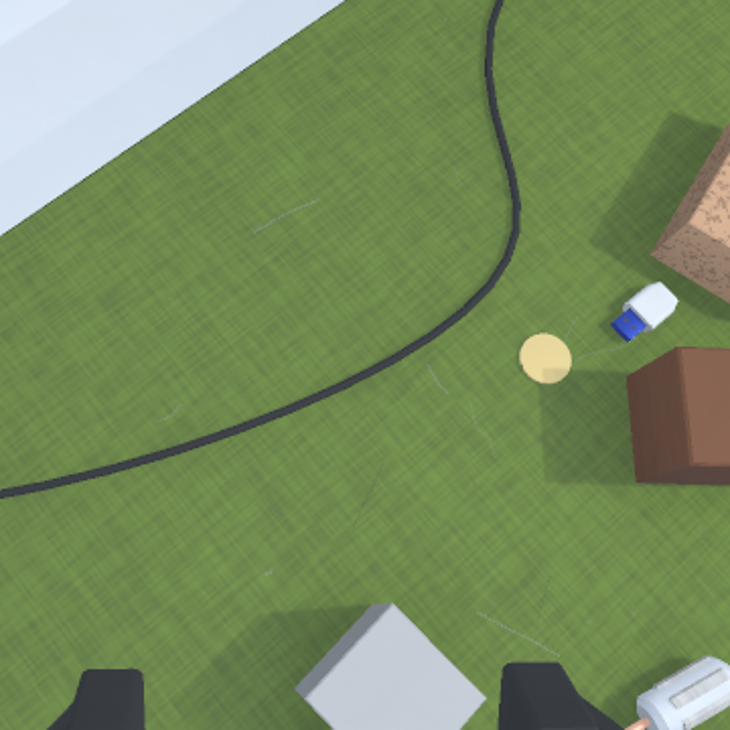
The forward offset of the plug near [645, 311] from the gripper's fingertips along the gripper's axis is 0.31 m.
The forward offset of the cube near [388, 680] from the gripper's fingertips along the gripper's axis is 0.19 m.
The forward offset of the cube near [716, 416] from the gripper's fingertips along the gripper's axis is 0.25 m.
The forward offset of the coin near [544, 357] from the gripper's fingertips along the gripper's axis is 0.31 m.
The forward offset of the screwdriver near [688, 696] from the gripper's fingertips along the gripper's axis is 0.21 m.
